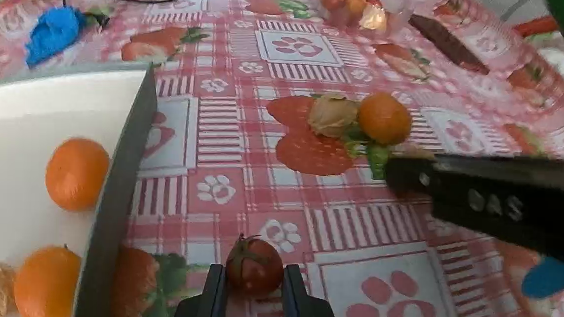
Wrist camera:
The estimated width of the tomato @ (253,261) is 0.021 m.
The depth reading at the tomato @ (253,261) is 0.108 m.
